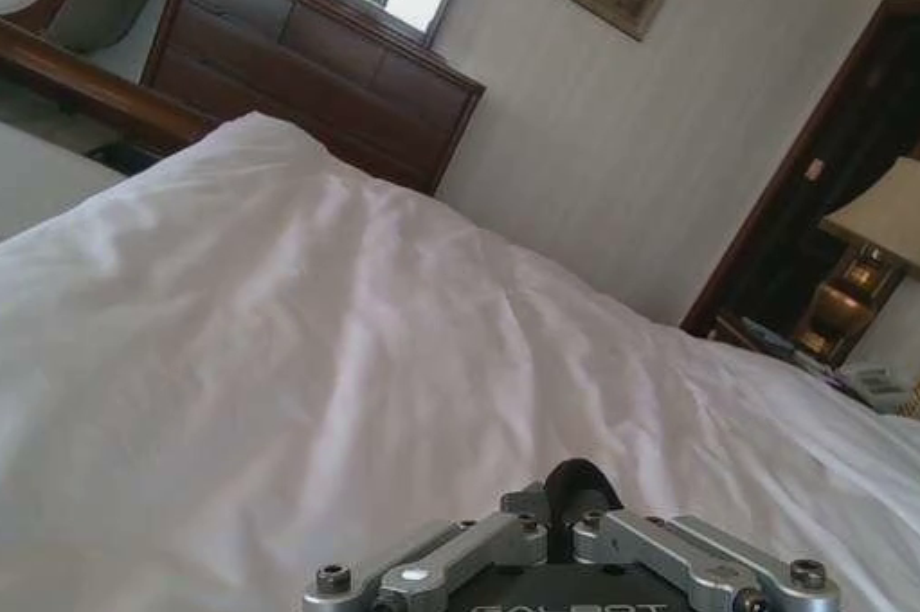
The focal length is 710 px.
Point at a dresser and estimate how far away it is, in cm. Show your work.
Pixel: (247, 42)
Endpoints: (167, 8), (459, 139)
Size in pixels = √((459 − 167)² + (139 − 8)²) = 320 px
Physical size ≈ 111.8 cm
Depth = focal length × physical size ÷ size in pixels = 710 × 111.8 ÷ 320 = 248.1 cm
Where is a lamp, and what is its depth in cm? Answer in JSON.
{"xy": [899, 222], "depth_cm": 223.1}
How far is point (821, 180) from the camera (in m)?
3.430
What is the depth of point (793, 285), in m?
3.505
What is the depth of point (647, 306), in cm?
372.6
